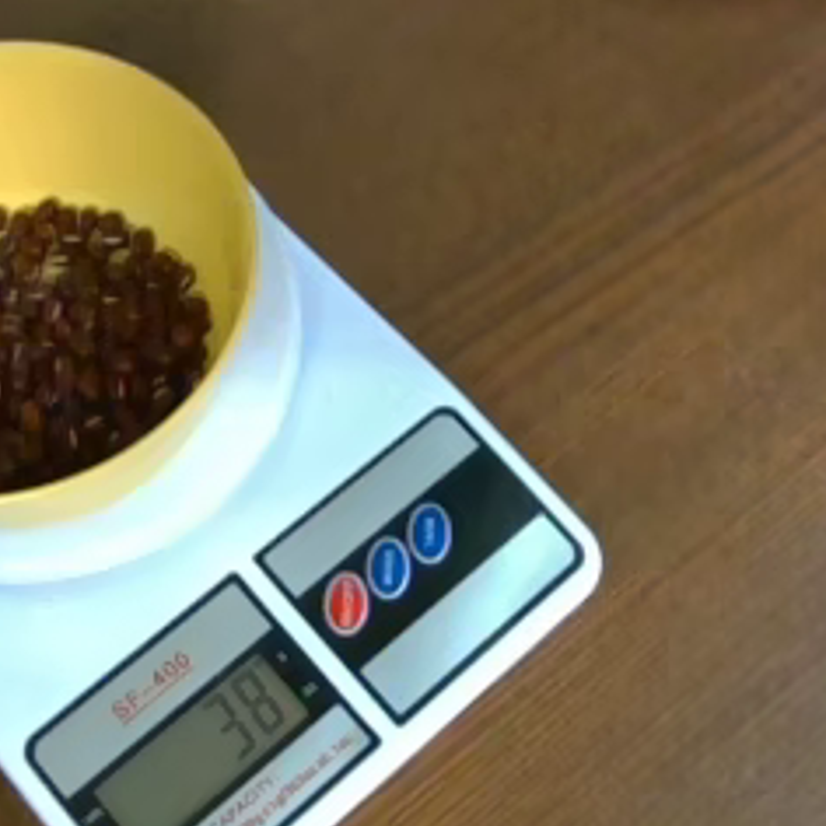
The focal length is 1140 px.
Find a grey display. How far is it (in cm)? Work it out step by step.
Position in the image: (225, 733)
Opposite edges: (120, 822), (282, 683)
Apparent size = sqrt((282 - 120)^2 + (822 - 683)^2) = 213 px
Actual size ≈ 5.1 cm
Depth = focal length * actual size / apparent size = 1140 * 5.1 / 213 = 27.3 cm
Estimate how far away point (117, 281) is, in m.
0.291
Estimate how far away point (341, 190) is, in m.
0.359
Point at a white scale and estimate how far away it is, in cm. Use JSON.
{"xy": [201, 652], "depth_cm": 28.2}
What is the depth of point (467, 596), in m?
0.290
